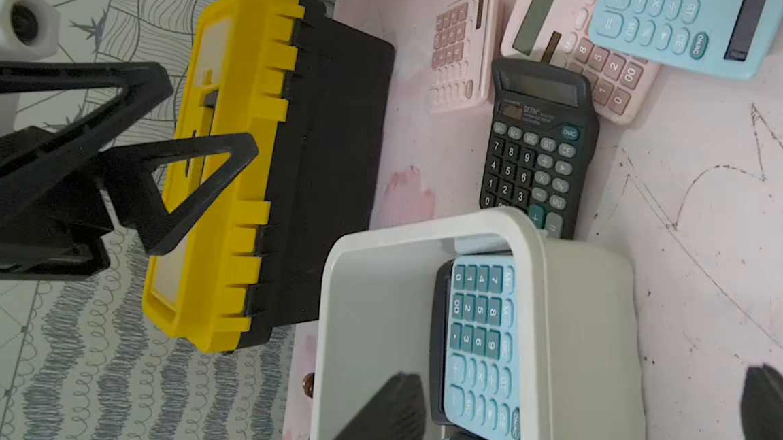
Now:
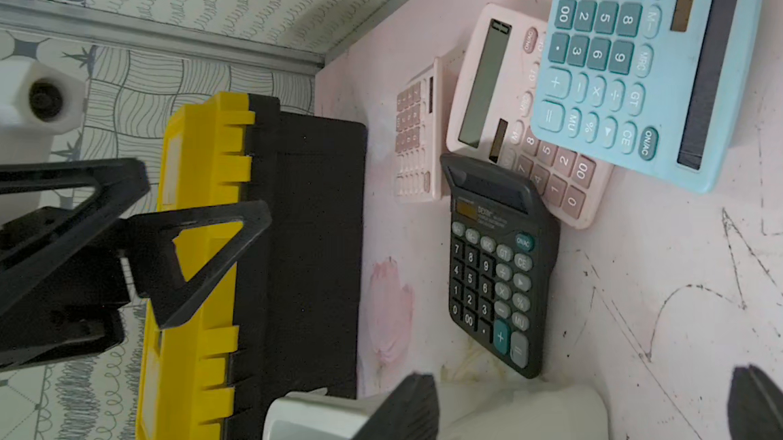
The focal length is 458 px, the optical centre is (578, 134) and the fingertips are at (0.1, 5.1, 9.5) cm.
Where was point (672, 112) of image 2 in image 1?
[722, 21]
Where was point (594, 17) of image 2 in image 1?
out of view
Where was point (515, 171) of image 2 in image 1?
[570, 71]
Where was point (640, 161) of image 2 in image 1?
[690, 60]
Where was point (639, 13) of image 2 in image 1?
out of view
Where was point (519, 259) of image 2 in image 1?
[563, 148]
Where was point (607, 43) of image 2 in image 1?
out of view
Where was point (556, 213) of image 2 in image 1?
[600, 111]
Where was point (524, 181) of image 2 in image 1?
[580, 77]
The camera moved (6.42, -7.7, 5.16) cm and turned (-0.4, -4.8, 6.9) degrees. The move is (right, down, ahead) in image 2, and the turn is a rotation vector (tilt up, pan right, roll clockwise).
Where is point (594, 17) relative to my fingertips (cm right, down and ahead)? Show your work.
Match in image 1: out of view, so can't triangulate
Depth by eye ≈ 29.3 cm
Right of the camera ≈ 1.1 cm
Down from the camera ≈ -7.0 cm
Offset = (right, down, depth) - fingertips = (1.1, -7.0, 29.3) - (0.1, 5.1, 9.5) = (1.0, -12.1, 19.8) cm
Would closing now pinch that exact spot? no
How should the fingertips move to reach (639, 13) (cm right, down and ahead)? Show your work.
Match in image 1: out of view, so can't triangulate
Depth by eye ≈ 27.2 cm
Right of the camera ≈ 3.6 cm
Down from the camera ≈ -6.7 cm
Offset = (right, down, depth) - fingertips = (3.6, -6.7, 27.2) - (0.1, 5.1, 9.5) = (3.5, -11.8, 17.7) cm
Would closing now pinch that exact spot? no
